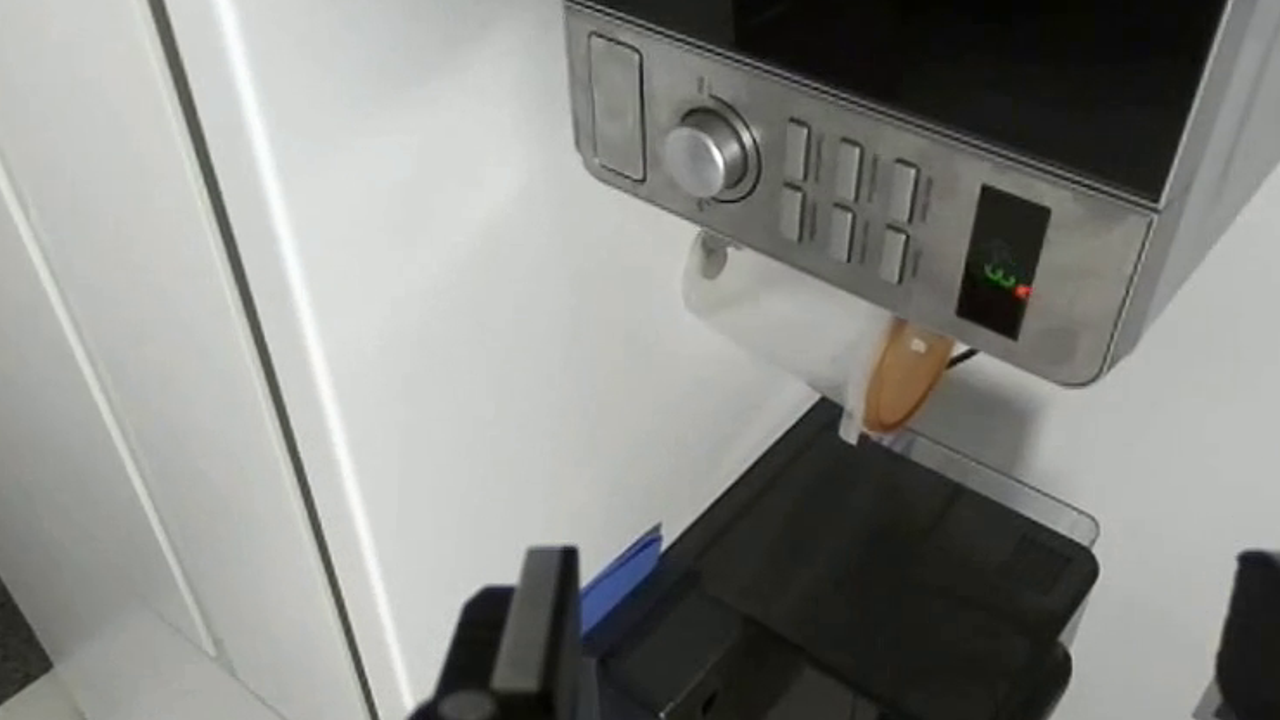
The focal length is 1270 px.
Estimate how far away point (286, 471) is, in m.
0.601
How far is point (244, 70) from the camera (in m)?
0.413
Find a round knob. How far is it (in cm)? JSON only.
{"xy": [706, 146], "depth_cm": 45.9}
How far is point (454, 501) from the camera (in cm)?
63.9
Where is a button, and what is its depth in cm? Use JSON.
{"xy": [614, 59], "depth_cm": 48.4}
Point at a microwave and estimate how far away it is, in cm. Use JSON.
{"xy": [967, 42], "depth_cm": 38.0}
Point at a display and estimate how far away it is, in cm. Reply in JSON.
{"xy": [1014, 220], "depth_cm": 40.3}
